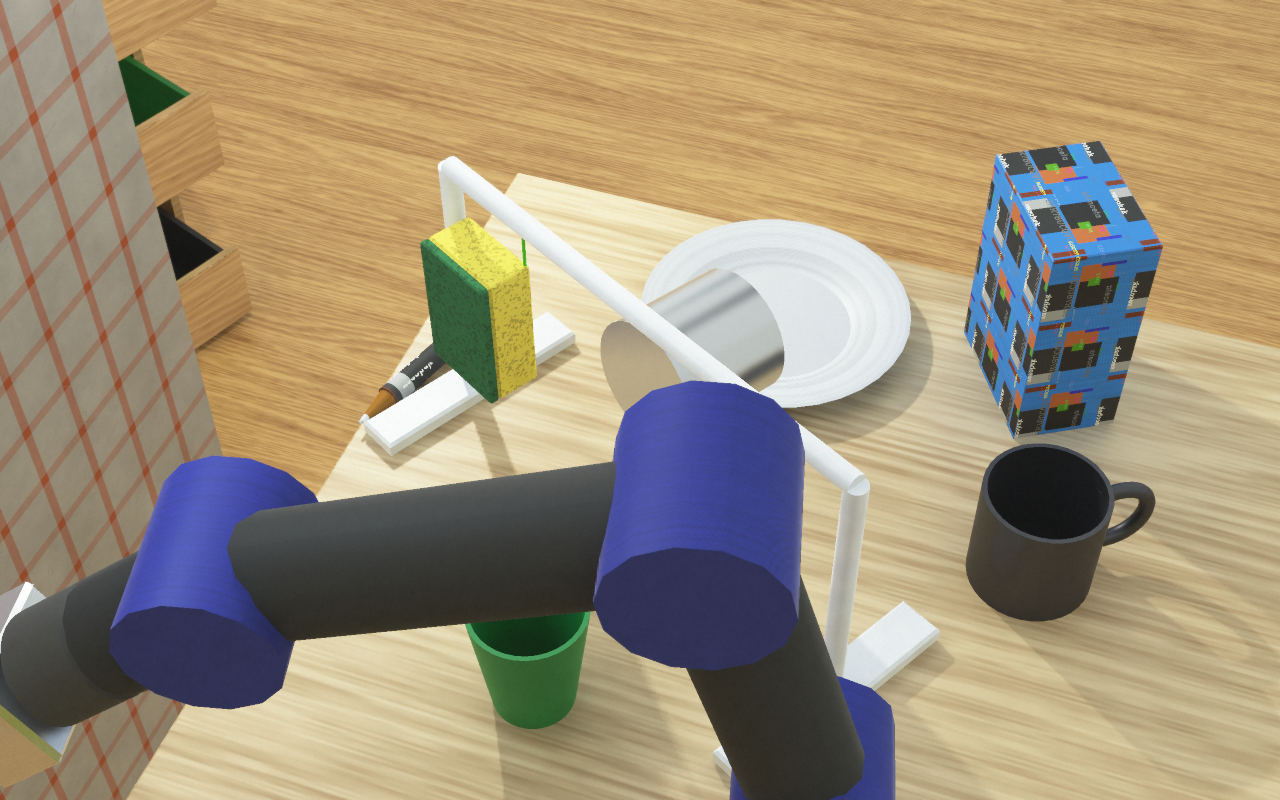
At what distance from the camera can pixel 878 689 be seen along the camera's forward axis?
1.055 meters

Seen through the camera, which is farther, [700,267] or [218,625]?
[700,267]

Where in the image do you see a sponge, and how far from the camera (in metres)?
(480,309), 1.063 metres

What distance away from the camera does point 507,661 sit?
0.971 m

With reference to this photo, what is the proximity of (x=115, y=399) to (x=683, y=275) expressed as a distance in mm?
598

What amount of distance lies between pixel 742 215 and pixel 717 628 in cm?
194.9

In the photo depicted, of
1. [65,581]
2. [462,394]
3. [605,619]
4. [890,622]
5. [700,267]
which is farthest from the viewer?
[65,581]

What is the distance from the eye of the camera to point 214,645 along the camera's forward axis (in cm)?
77.6

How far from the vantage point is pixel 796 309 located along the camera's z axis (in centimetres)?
127.0

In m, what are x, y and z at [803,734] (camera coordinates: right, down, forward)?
(0.071, 0.145, 0.771)

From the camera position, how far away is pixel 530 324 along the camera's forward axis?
110.1cm

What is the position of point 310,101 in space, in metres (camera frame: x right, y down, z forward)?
(-0.517, -0.469, 2.790)

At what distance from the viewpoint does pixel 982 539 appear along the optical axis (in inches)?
42.18

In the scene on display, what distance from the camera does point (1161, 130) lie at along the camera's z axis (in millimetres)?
2733

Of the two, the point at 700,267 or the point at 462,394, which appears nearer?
the point at 462,394

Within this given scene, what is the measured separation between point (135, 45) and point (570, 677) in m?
1.222

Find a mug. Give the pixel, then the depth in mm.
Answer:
[1047,509], 1122 mm

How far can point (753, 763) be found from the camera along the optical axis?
786mm

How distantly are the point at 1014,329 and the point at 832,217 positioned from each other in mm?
1460
